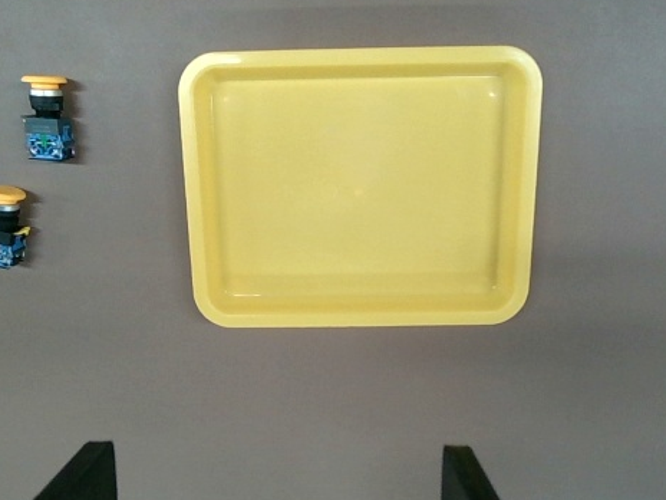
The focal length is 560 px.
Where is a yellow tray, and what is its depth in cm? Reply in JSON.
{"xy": [362, 55], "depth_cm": 50.2}
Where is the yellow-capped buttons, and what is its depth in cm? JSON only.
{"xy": [2, 224], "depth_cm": 54.5}
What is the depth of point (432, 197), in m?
0.554
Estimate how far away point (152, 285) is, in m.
0.585
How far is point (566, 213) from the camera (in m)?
0.554
